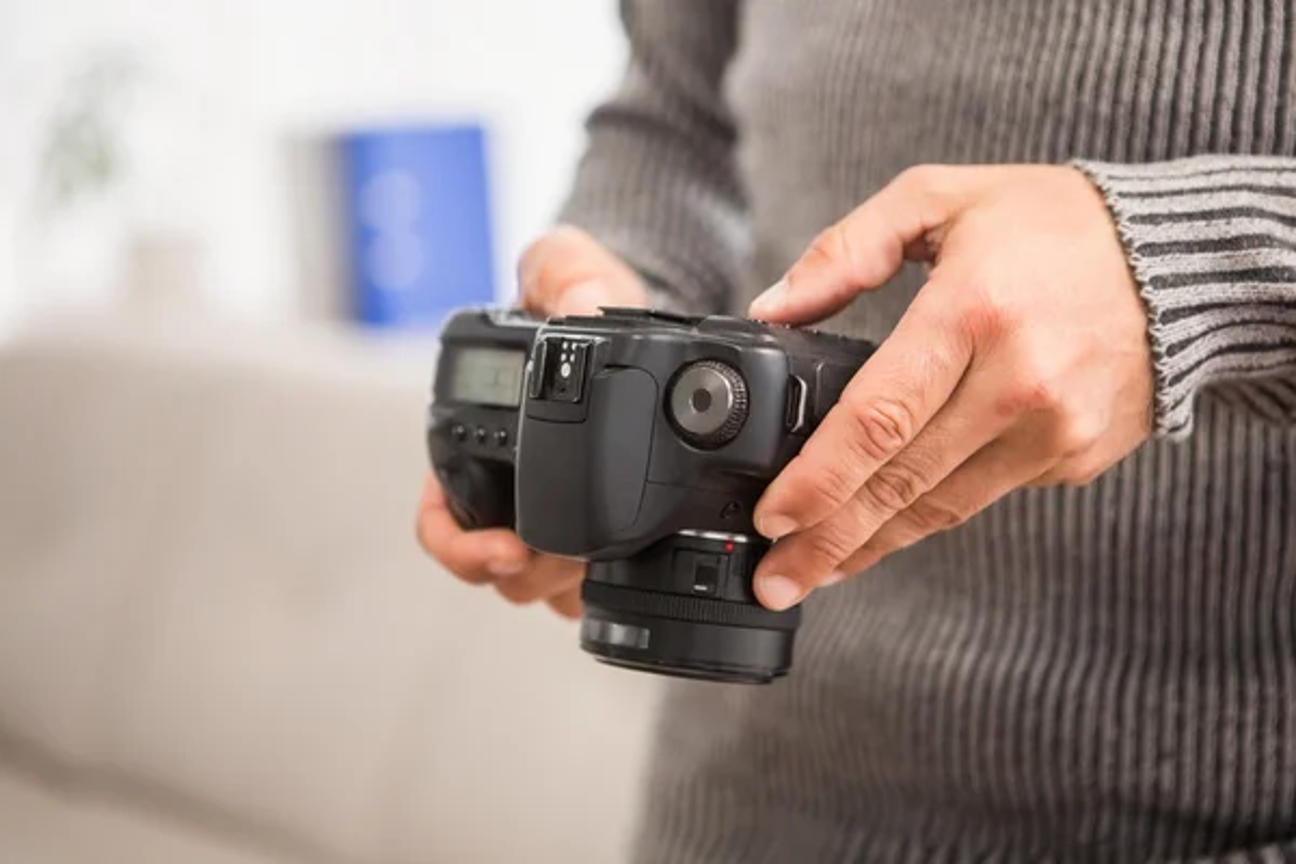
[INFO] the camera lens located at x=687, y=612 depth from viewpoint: 78.8 cm
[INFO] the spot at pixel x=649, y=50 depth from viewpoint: 105.1 cm
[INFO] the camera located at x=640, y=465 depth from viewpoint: 76.7 cm
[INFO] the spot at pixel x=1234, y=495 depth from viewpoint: 83.5 cm
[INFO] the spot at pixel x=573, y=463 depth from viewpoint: 77.0 cm
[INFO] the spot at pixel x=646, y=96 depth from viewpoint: 105.1 cm
